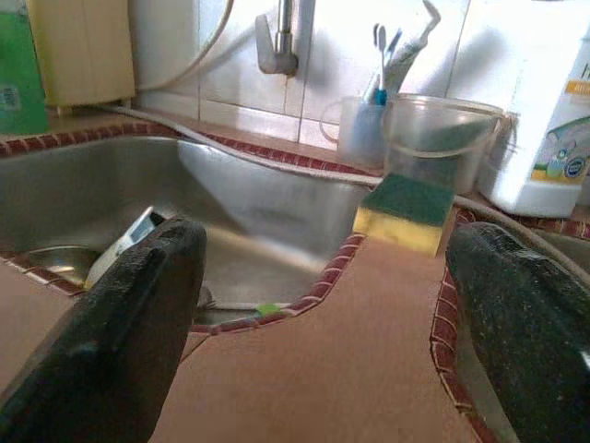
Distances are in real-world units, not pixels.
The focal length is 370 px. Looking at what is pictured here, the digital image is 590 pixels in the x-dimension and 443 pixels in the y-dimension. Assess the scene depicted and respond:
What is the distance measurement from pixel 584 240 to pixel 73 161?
1.943 ft

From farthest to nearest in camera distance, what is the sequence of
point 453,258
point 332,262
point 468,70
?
point 468,70 → point 332,262 → point 453,258

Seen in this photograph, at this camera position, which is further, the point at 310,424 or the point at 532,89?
the point at 532,89

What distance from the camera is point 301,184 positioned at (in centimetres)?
47.3

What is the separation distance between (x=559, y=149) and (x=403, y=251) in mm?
194

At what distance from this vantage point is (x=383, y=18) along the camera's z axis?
45.7cm

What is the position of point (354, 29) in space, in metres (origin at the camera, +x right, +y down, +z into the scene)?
(0.077, -0.241, 0.476)

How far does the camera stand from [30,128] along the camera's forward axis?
457mm

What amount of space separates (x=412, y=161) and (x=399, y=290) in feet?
0.60

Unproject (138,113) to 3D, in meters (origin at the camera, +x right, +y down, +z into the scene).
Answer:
(-0.248, -0.164, 0.592)

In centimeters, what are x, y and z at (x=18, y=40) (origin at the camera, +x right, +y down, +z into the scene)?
(-31.0, -20.0, 42.0)

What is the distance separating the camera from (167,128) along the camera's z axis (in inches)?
22.51

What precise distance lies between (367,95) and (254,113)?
210 millimetres

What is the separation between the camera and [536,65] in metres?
0.34

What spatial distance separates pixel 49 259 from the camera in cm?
45.3

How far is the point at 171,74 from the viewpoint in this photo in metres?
0.63

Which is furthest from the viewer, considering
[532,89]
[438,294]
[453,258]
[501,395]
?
[532,89]

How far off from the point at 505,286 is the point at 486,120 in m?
0.33

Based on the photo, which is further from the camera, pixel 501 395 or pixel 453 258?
pixel 453 258

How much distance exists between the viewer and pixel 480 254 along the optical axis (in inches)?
3.43

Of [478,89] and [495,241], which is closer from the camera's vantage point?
[495,241]

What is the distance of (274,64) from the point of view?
0.47 m

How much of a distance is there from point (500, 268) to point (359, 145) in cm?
39.5
